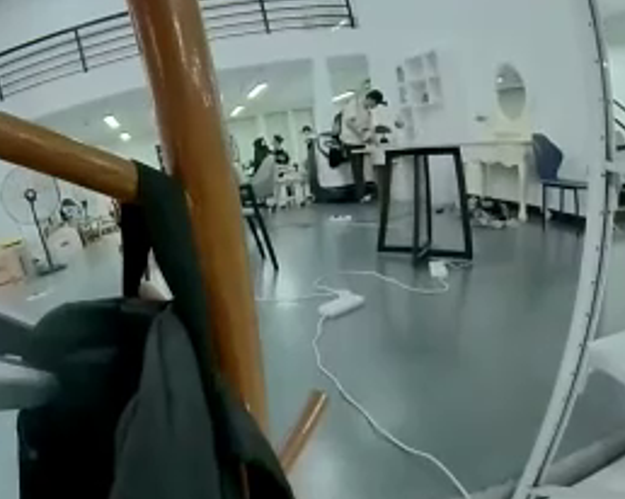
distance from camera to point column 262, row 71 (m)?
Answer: 5.81 m
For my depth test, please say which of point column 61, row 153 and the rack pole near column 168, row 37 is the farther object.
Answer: the rack pole near column 168, row 37
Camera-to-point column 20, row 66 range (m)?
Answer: 4.04 m
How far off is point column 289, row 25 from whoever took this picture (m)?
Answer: 5.83 m
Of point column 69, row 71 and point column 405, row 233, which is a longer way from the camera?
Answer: point column 69, row 71
